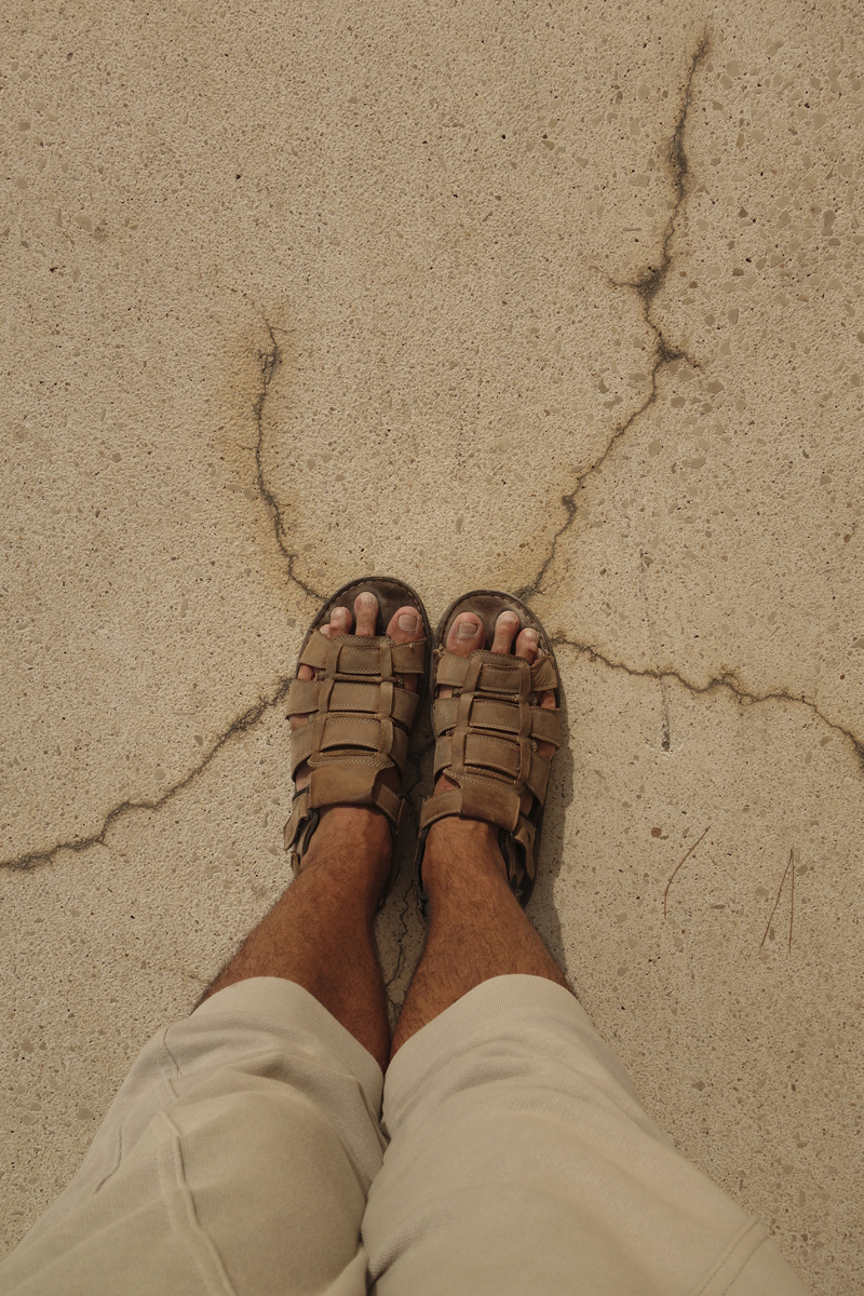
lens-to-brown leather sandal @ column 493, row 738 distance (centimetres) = 74
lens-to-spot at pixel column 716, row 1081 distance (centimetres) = 71
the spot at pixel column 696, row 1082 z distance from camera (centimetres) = 71
